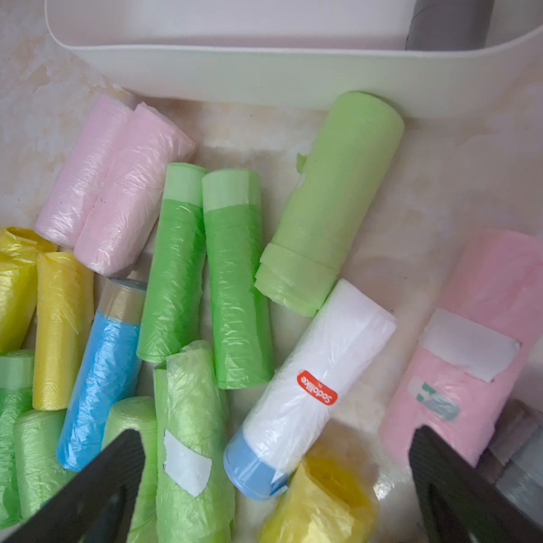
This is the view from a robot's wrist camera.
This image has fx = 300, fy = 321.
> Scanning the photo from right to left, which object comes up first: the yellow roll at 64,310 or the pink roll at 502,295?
the pink roll
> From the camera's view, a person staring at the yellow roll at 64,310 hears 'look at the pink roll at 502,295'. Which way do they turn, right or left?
right
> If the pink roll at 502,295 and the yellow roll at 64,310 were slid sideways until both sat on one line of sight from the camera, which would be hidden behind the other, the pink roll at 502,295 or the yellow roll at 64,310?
the yellow roll
